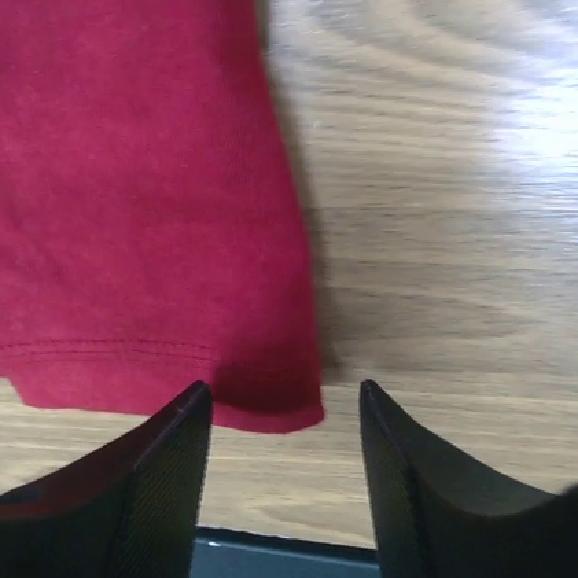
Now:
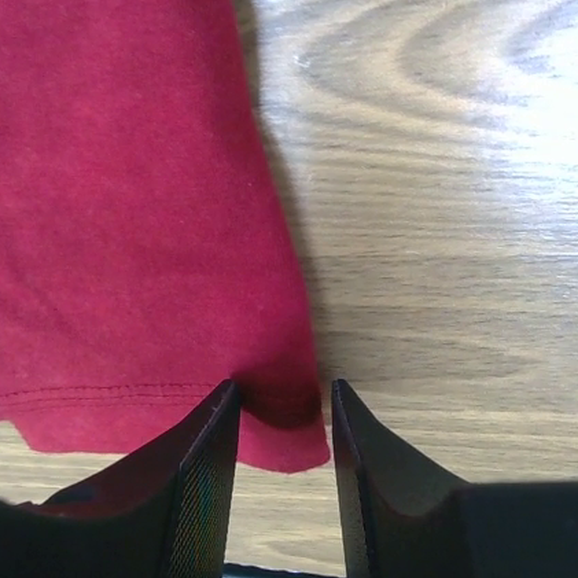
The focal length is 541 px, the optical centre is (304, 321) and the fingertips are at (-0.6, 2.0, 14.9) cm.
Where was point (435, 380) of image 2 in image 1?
[434, 340]
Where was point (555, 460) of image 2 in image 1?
[550, 424]
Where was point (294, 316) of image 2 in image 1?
[294, 270]
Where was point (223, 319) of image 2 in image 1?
[222, 271]
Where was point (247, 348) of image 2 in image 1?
[245, 302]
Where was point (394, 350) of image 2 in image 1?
[394, 308]
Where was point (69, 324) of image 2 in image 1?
[66, 275]
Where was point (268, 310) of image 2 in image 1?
[269, 262]
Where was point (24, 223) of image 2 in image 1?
[23, 166]
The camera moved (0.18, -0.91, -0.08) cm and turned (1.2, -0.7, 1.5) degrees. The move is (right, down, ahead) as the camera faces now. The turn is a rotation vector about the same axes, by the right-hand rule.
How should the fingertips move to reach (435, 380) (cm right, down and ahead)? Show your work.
Match in image 1: (434, 340)
Lens distortion: small
With the camera's turn undone = (434, 340) rotated by (-1.2, 0.7, -1.5) degrees = (442, 348)
Disparity in y = 348 − 380 = -32 px
Pixels from centre = 348 − 321 = 27 px
Depth = (focal length × move down − pixels from centre × move ahead) / disparity = (541 × (-0.91) − 27 × (-0.08)) / (-32) = (-492.31 − (-2.16)) / (-32) = -490.15 / (-32) = 15.3 cm
Right of the camera = (x − centre x) × depth / focal length = (435 − 304) × 15.3 / 541 = 3.7 cm
Down from the camera = (y − centre y) × depth / focal length = (380 − 321) × 15.3 / 541 = 1.7 cm
From the fingertips = (right, down, depth) − fingertips = (3.7, 1.7, 15.3) − (-0.6, 2.0, 14.9) = (4.3, -0.3, 0.4) cm
If I closed now, would that point be between the fingertips? maybe
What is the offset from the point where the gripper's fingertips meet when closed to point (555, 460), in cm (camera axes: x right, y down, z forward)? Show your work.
Match in image 1: (550, 424)
Lens distortion: small
With the camera's turn undone = (550, 424) rotated by (-1.2, 0.7, -1.5) degrees = (562, 430)
Disparity in y = 430 − 460 = -30 px
Pixels from centre = 430 − 321 = 109 px
Depth = (focal length × move down − pixels from centre × move ahead) / disparity = (541 × (-0.91) − 109 × (-0.08)) / (-30) = (-492.31 − (-8.72)) / (-30) = -483.59 / (-30) = 16.1 cm
Right of the camera = (x − centre x) × depth / focal length = (555 − 304) × 16.1 / 541 = 7.5 cm
Down from the camera = (y − centre y) × depth / focal length = (460 − 321) × 16.1 / 541 = 4.1 cm
From the fingertips = (right, down, depth) − fingertips = (7.5, 4.1, 16.1) − (-0.6, 2.0, 14.9) = (8.1, 2.1, 1.2) cm
If I closed now, would that point be between the fingertips? no
